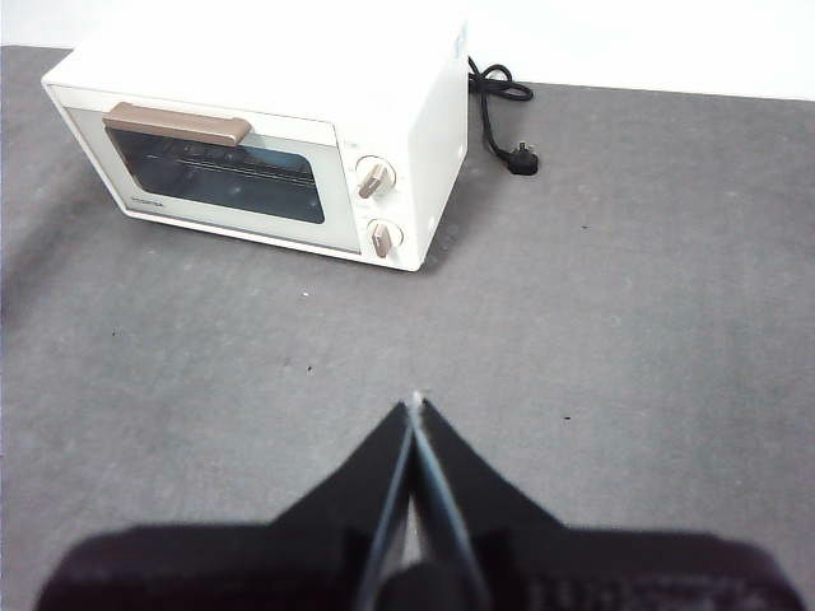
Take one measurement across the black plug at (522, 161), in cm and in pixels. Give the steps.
True size ≈ 3.8 cm
Edge pixels: (513, 152), (534, 173)
Size in the image = √((534 - 513)² + (173 - 152)²) = 30 px
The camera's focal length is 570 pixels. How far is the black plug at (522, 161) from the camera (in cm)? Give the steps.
Distance = focal length · true size / size in the image = 570 · 3.8 / 30 = 72.2 cm
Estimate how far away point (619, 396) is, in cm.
52.5
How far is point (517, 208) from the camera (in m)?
0.680
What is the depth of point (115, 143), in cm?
57.5
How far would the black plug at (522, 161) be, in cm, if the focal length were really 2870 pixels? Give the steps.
Distance = focal length · true size / size in the image = 2870 · 3.8 / 30 = 363.5 cm
